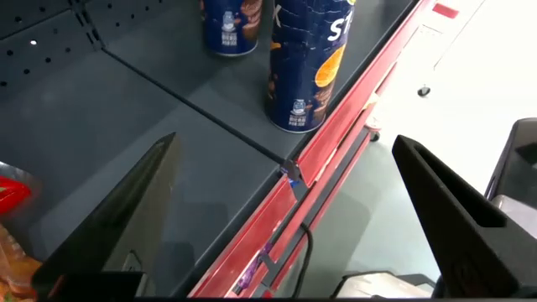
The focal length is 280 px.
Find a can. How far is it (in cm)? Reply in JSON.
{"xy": [312, 22], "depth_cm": 20.0}
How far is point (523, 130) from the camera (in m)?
0.497
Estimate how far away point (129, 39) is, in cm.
36.4
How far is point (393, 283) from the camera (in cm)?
90.1
